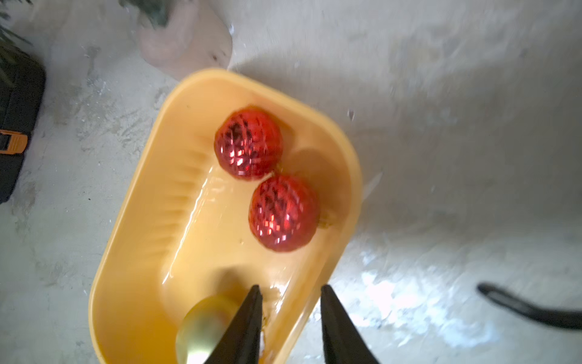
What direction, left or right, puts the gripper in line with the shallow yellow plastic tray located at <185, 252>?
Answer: Going by the photo, left.
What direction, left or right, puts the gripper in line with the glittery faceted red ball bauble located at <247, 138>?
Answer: Going by the photo, left.
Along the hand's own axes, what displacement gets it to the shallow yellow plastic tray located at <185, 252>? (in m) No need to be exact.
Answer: In the gripper's own frame, the offset from the fingertips to the shallow yellow plastic tray located at <185, 252> is 0.12 m left, 0.08 m down and 0.10 m forward.
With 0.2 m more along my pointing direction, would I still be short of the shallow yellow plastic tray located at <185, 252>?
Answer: no
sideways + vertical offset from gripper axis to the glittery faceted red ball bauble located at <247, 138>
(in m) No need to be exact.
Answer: Move the gripper 0.03 m left and 0.05 m up.
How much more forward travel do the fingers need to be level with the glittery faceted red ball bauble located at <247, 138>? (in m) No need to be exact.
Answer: 0.08 m ahead.
